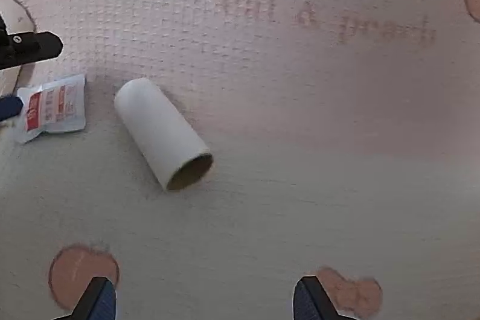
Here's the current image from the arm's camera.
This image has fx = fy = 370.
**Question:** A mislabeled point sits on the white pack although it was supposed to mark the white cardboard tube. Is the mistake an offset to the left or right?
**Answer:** left

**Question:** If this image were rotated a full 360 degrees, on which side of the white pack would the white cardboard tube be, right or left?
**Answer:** right

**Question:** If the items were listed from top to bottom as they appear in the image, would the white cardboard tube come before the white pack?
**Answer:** no

